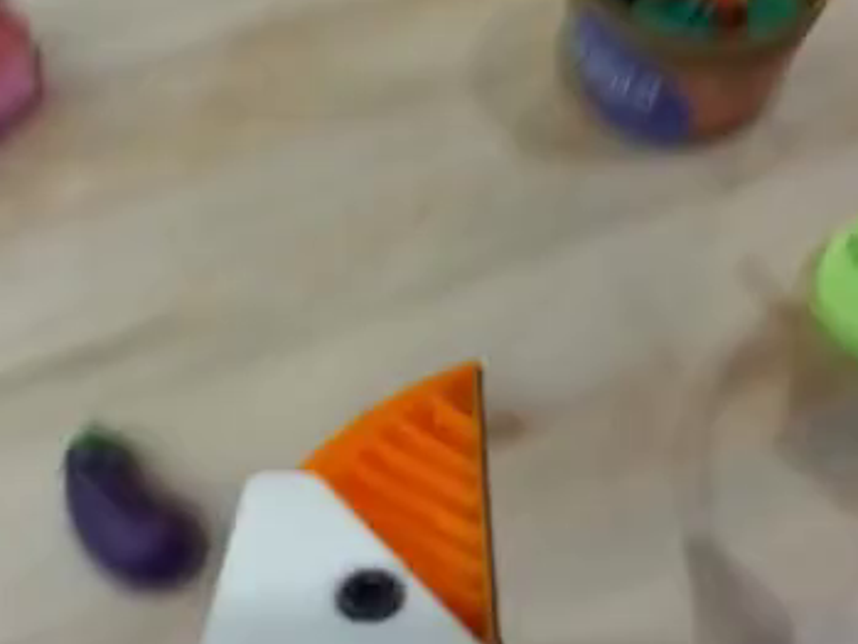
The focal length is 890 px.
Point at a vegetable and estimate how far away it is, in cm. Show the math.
Position in the image: (131, 512)
Opposite edges: (65, 456), (188, 579)
Span in the image = √((188 − 65)² + (579 − 456)²) = 174 px
Actual span ≈ 8.4 cm
Distance from the camera = focal length × actual span / span in the image = 890 × 8.4 / 174 = 43.0 cm
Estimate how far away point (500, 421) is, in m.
0.46
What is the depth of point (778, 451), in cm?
45.7
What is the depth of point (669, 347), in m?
0.48
